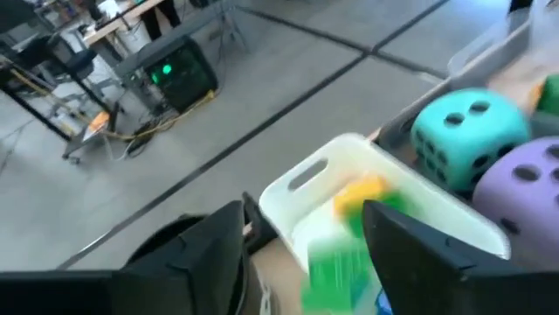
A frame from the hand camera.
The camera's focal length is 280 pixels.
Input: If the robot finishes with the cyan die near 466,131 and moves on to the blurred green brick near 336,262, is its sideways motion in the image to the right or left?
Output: Left
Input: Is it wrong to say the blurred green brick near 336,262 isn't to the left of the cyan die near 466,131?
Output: Yes
